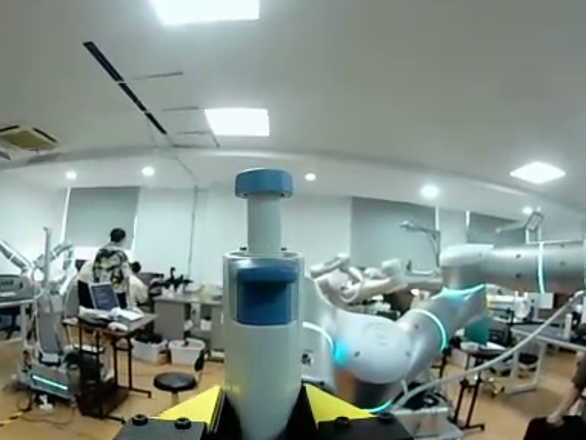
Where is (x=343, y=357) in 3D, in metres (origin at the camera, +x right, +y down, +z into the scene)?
(0.063, 0.160, 0.357)

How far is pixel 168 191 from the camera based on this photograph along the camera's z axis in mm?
4868

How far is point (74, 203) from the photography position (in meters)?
4.747

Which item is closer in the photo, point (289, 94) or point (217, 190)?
point (289, 94)

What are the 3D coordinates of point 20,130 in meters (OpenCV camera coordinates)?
(-3.009, -1.179, 2.654)

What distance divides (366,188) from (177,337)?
11.349 ft

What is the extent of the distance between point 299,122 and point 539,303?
4.092 m

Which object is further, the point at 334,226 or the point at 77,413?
the point at 334,226

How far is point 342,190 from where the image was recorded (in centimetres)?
509.8

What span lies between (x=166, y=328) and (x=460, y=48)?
13.507 ft

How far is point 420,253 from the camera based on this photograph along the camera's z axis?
520.3cm

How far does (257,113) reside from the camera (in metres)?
2.931

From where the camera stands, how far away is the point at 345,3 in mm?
1524

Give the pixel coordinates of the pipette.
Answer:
(263,326)

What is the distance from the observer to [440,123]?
2.832 m

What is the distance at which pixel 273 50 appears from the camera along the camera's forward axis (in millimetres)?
2014

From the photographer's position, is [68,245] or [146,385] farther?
[68,245]

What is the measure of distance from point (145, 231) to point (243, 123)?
2.633 meters
